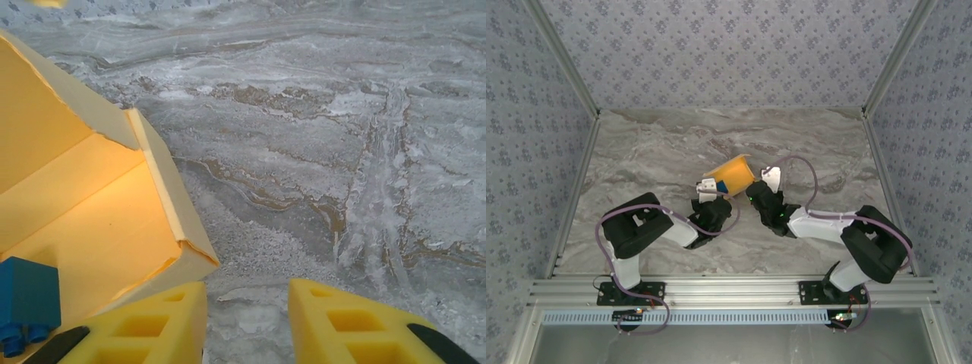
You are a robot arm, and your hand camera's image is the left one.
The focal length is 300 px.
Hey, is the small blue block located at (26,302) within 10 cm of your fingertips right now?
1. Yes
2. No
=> 2. No
